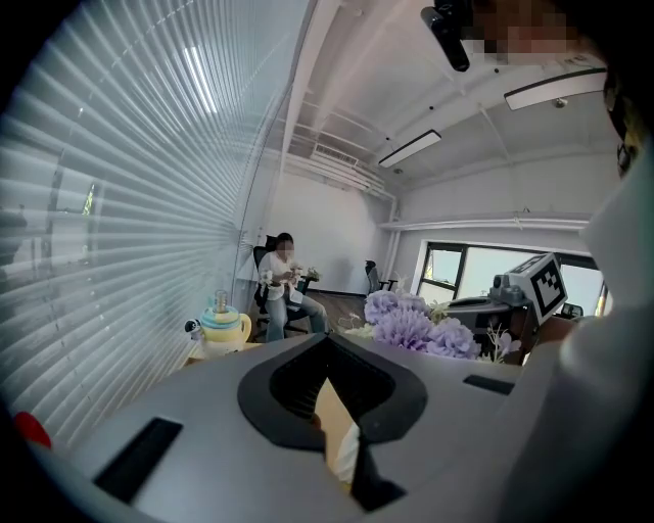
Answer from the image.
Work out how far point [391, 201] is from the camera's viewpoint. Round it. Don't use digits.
three hundred eighty-two centimetres
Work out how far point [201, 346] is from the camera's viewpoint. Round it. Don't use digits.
twenty-seven centimetres
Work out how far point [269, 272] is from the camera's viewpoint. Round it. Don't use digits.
one hundred twenty-four centimetres
